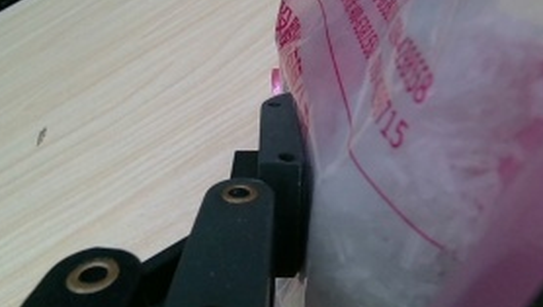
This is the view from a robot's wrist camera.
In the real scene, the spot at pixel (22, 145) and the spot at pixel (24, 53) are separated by 11.2 cm, point to point.
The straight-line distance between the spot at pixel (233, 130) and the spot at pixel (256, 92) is 2.8 cm.
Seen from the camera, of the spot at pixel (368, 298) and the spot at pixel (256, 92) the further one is the spot at pixel (256, 92).
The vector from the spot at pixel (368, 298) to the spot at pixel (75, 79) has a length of 30.2 cm.
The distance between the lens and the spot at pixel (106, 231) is 22.5 cm.
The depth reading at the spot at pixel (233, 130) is 24.0 cm.
